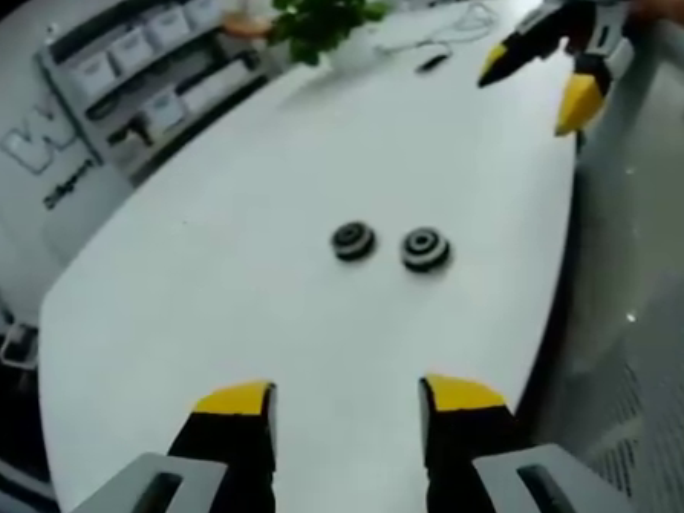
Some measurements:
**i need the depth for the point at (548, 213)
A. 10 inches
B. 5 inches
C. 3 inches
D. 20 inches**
A.

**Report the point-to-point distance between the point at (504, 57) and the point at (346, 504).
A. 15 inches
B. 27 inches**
A.

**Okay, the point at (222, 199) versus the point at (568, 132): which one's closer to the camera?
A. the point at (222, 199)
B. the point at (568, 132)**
B.

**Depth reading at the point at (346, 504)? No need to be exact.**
7 inches

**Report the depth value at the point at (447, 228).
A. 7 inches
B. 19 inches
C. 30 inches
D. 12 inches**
D.

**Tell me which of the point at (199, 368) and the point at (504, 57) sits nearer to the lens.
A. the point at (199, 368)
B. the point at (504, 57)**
B.

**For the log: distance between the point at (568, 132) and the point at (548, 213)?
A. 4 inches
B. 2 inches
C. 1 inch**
A.

